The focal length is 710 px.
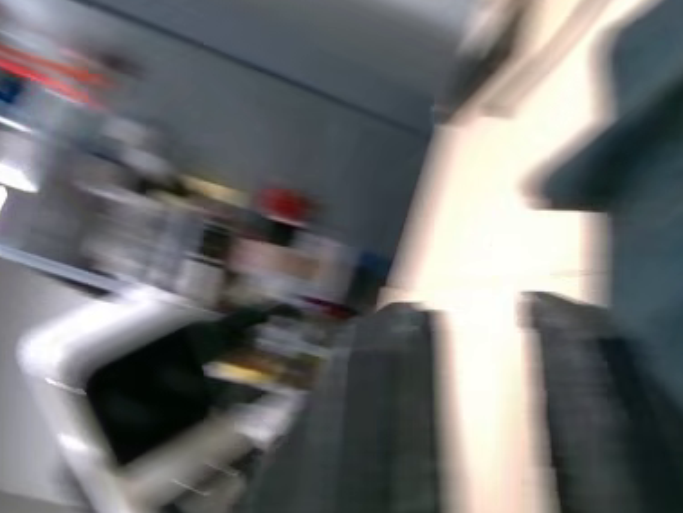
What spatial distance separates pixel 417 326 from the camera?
0.08 metres

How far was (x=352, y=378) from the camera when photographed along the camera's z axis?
0.234ft

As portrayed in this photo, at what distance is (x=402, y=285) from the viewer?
2.245 ft

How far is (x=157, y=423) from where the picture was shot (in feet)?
0.78

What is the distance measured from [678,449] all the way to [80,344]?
200mm

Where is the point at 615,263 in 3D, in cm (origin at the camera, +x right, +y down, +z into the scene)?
(12.7, 0.3, 31.3)

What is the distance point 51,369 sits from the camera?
222mm

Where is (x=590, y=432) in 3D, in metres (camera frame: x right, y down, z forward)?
(0.023, 0.016, 0.063)

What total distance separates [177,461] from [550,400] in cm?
19.0

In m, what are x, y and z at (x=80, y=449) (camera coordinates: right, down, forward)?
(-0.079, 0.059, 0.226)

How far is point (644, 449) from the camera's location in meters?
0.06

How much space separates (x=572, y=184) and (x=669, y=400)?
0.31 m

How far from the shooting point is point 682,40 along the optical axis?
0.33 m

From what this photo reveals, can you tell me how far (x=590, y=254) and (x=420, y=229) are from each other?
1.142 feet

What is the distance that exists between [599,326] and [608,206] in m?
0.28

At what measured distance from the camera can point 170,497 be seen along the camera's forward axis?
0.763ft

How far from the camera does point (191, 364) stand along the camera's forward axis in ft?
0.83
